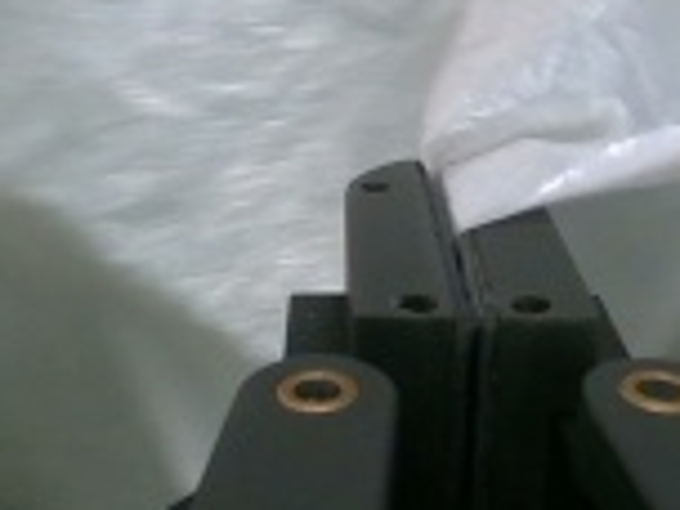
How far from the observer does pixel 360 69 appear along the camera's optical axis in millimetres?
154

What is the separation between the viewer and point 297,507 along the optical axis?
0.205 ft

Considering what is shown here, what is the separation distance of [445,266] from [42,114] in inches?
3.87

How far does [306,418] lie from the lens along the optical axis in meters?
0.07

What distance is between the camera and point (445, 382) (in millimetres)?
84

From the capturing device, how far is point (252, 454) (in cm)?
6.8

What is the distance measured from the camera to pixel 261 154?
0.16 m

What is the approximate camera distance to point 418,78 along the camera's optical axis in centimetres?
14.9

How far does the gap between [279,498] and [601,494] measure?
0.077 feet

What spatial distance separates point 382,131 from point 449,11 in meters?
0.02

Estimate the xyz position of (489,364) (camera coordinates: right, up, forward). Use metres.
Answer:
(0.013, -0.010, 0.084)

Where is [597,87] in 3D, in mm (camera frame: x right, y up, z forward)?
(30, 19, 111)

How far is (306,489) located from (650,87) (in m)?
0.07

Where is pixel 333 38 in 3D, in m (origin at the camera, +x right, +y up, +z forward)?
(-0.001, 0.035, 0.157)

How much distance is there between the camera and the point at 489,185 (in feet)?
0.35

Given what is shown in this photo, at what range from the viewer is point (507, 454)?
3.36 inches
